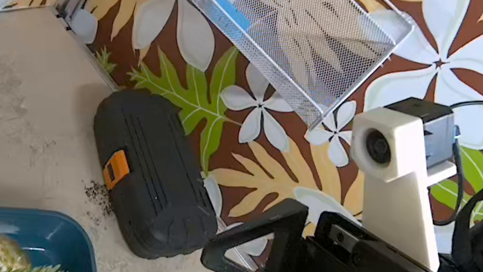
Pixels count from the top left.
**Question:** What's your best estimate of how long the black case at (166,217) is, in meters? A rough figure will do.
**Answer:** 0.25 metres.

**Question:** Depth reading at the black case at (166,217), in meters? A rough figure will do.
**Answer:** 0.62 metres.

